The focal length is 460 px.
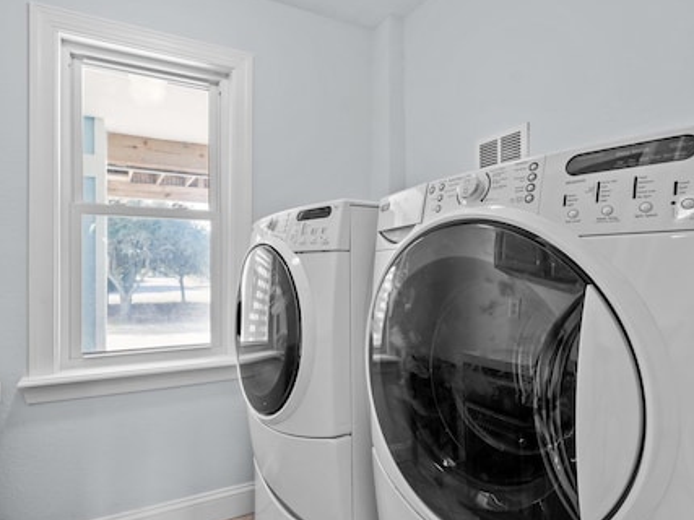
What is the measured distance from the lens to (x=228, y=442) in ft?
6.51

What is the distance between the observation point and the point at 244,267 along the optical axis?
162 centimetres

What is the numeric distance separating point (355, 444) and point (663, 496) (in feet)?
2.33

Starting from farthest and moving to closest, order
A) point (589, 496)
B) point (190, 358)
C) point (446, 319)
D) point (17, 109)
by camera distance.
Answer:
point (190, 358) > point (17, 109) > point (446, 319) > point (589, 496)

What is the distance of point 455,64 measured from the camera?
2.09 meters

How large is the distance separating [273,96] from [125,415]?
5.06 ft

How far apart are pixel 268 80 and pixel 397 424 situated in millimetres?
1740

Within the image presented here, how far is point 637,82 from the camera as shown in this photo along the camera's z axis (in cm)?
145

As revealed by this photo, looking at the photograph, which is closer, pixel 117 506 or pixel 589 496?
pixel 589 496

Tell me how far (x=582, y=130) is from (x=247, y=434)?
1762mm

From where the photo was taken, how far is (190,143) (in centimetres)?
208

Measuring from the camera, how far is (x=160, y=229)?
6.46 feet

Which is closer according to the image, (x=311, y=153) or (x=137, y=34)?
(x=137, y=34)

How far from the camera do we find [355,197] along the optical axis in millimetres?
2407

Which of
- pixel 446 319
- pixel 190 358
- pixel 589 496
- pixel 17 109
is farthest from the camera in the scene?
pixel 190 358

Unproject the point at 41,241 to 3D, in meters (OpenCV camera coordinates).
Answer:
(-1.13, -0.07, 1.63)

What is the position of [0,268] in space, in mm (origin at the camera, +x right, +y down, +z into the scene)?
(-1241, 32, 1561)

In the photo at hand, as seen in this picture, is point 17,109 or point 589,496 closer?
point 589,496

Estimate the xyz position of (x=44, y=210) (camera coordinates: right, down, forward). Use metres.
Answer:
(-1.12, -0.18, 1.64)

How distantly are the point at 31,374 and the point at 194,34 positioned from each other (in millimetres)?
1526

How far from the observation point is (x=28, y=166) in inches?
63.6

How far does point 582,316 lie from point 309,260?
2.42 ft

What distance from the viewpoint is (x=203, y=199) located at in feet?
6.85
